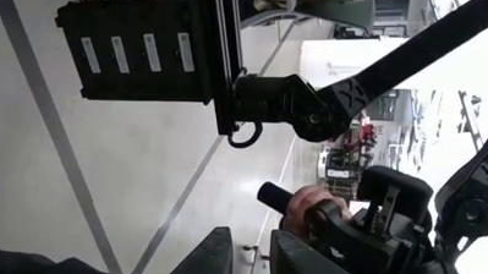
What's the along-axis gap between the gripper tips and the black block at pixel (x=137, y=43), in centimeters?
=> 38.9 centimeters.
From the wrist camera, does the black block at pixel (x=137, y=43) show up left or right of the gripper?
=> Left.
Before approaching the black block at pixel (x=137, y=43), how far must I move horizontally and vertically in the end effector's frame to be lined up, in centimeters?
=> Left: 10.7 centimeters; up: 4.9 centimeters.
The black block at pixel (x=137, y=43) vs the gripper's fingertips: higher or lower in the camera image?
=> Higher.
